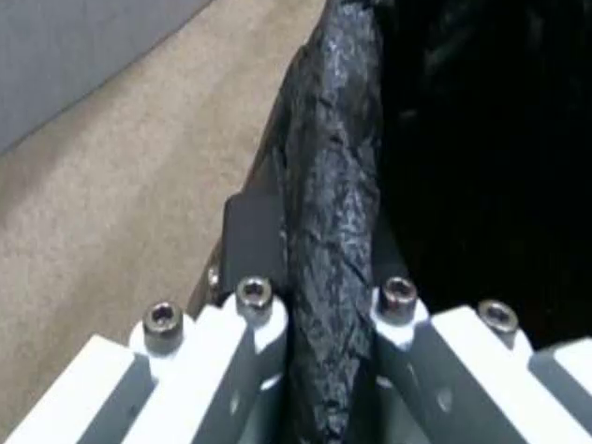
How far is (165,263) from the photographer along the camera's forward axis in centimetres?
52.0

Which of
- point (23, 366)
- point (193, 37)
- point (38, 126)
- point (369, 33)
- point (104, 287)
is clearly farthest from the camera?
point (193, 37)

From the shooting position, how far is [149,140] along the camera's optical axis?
1.964ft

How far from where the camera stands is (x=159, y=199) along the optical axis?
559mm

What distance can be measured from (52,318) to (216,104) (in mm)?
312

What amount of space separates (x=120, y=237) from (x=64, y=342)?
0.109 m

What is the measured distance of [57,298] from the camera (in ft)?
1.559

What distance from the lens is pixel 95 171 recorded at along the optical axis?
0.558 meters

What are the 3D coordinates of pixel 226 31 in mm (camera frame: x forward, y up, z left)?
(731, 235, 114)

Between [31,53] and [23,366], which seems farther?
[31,53]

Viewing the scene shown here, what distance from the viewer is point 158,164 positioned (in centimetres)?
58.2

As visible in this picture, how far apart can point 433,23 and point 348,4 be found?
5.4 cm

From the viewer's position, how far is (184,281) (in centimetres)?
51.5

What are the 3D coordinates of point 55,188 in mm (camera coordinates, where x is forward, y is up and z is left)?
(534, 30, 294)

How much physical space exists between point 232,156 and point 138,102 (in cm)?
15.0

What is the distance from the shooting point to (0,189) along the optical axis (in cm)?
51.8

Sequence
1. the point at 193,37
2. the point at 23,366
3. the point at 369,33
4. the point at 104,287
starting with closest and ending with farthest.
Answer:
the point at 369,33 < the point at 23,366 < the point at 104,287 < the point at 193,37

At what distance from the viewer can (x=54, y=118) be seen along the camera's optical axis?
580 millimetres

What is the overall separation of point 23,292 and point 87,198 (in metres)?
0.112

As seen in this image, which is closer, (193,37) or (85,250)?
(85,250)

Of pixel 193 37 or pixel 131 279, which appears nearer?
pixel 131 279

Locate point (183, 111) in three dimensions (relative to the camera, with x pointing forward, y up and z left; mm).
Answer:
(634, 118, 160)

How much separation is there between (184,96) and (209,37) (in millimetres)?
113
